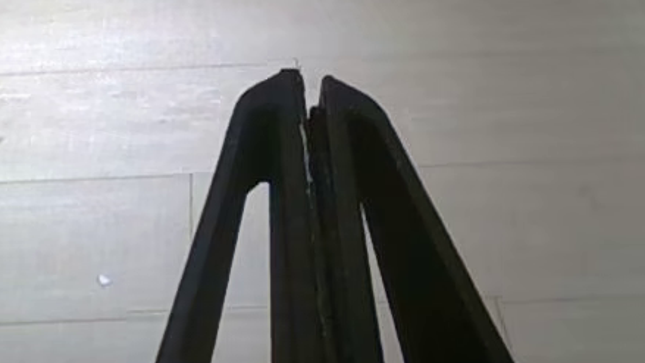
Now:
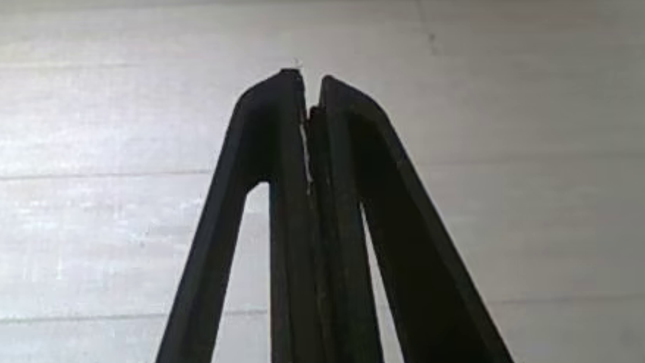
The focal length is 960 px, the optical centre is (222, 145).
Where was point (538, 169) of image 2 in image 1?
[509, 62]
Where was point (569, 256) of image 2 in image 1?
[533, 128]
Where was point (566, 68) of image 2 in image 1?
out of view
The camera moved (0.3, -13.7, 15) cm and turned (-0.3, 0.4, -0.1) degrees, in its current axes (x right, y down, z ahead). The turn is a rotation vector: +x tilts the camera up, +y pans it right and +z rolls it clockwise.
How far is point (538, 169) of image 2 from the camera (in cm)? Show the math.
In image 1: (509, 62)
Lens distortion: small
Corrected for the turn = (509, 62) rotated by (0.3, -0.4, 0.1) degrees = (502, 58)
Disparity in y = 58 − 169 = -111 px
Pixels from centre = 58 − 145 = -87 px
Depth = (focal length × move down − pixels from centre × move ahead) / disparity = (960 × (-13.7) − (-87) × 15) / (-111) = (-13152 − (-1305)) / (-111) = -11847 / (-111) = 106.7 cm
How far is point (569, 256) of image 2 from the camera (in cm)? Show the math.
In image 1: (533, 128)
Lens distortion: small
Corrected for the turn = (533, 128) rotated by (0.3, -0.4, 0.1) degrees = (526, 124)
Disparity in y = 124 − 256 = -132 px
Pixels from centre = 124 − 145 = -21 px
Depth = (focal length × move down − pixels from centre × move ahead) / disparity = (960 × (-13.7) − (-21) × 15) / (-132) = (-13152 − (-315)) / (-132) = -12837 / (-132) = 97.2 cm
